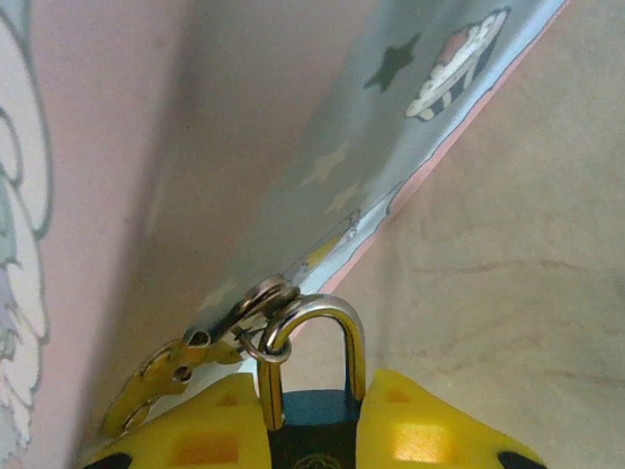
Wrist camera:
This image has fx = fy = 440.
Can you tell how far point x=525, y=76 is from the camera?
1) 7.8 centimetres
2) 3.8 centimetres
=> 1)
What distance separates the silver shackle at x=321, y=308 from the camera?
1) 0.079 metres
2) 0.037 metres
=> 1)
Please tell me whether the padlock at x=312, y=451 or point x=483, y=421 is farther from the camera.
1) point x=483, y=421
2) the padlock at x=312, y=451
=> 1)
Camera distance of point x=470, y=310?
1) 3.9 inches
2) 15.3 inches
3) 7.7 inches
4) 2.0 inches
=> 1)
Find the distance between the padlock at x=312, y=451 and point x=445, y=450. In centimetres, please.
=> 2.3 centimetres.
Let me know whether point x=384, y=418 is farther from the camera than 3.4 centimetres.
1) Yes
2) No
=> 1)
